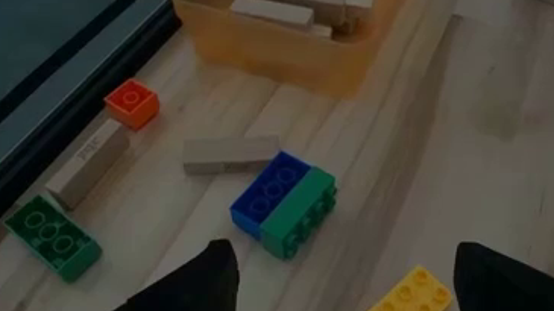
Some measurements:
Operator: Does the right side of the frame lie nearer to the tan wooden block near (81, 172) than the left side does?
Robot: no
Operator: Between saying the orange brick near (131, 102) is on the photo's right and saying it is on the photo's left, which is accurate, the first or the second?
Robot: the second
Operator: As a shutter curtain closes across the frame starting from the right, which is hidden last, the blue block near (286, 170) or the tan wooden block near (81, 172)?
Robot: the tan wooden block
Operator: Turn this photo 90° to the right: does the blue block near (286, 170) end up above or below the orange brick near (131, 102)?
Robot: below
